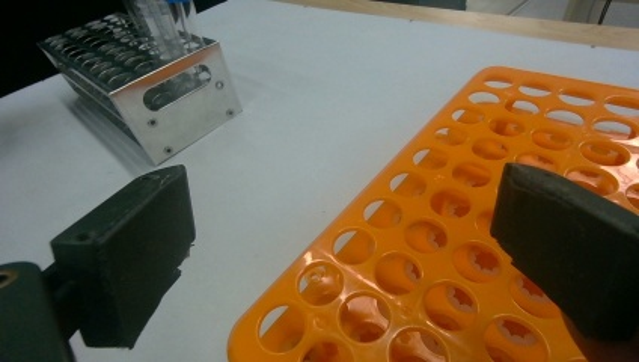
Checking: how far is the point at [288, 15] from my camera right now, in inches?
20.6 in
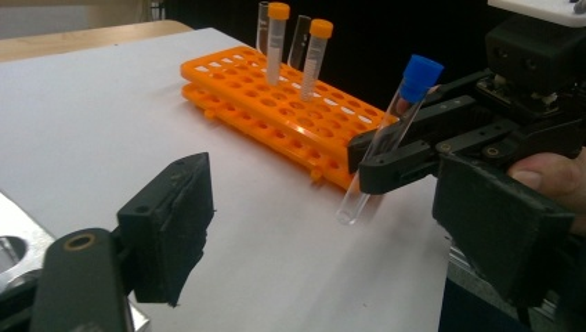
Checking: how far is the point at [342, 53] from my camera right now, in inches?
41.5 in
